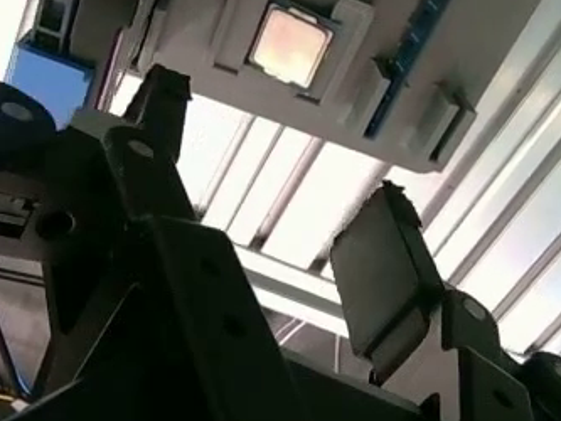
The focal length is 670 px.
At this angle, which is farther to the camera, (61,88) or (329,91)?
(329,91)

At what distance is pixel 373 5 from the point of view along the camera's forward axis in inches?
12.33

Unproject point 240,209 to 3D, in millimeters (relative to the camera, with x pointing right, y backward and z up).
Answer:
(-24, -385, 1)

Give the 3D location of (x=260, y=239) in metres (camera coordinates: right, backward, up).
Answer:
(-0.012, -0.400, -0.017)

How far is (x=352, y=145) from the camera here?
0.355 metres

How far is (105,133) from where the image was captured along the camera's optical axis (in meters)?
0.112

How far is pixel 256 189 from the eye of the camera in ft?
1.241

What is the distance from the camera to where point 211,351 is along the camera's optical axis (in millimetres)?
75

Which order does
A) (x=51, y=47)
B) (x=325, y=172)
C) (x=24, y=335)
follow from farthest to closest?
(x=24, y=335) → (x=325, y=172) → (x=51, y=47)

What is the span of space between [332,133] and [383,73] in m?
0.046

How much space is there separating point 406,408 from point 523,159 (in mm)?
304

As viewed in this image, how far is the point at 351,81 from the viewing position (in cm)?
33.4

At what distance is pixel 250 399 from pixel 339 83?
0.269 meters

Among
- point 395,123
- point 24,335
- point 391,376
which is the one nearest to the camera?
point 391,376

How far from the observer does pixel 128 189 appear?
10.0 centimetres

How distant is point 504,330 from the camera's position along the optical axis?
1.439 ft

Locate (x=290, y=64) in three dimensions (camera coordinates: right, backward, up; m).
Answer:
(0.005, -0.318, 0.069)

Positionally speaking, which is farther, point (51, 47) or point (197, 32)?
point (197, 32)

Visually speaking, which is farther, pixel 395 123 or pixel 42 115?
pixel 395 123

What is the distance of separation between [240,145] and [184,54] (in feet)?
0.205

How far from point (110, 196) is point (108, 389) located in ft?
0.118

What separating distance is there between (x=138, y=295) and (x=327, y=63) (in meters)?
0.249

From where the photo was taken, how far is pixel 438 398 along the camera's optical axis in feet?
0.325
